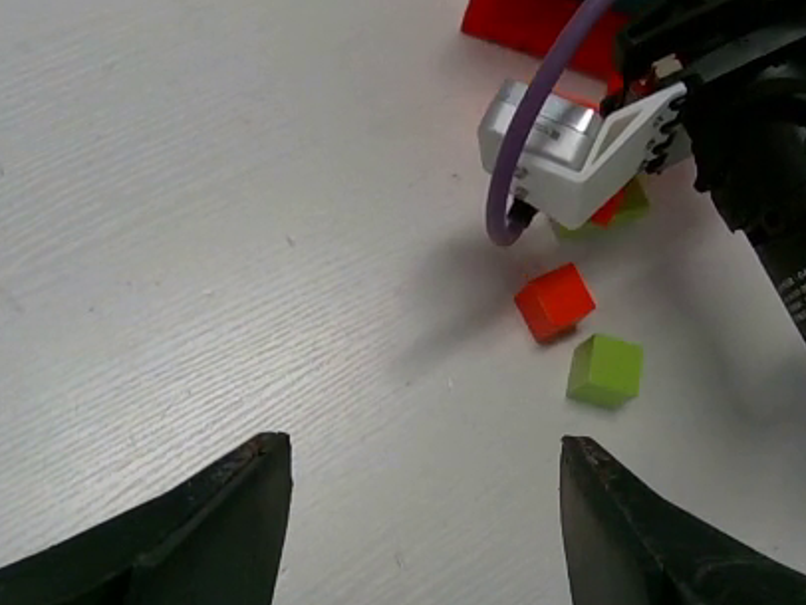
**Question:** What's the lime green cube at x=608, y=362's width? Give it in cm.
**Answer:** 3.1 cm.

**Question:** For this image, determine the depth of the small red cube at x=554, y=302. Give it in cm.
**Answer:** 35.8 cm.

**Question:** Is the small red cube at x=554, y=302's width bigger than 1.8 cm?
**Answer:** Yes.

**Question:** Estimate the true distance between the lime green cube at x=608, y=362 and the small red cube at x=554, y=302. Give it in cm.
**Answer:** 3.7 cm.

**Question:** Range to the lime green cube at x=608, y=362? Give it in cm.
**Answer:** 35.8 cm.

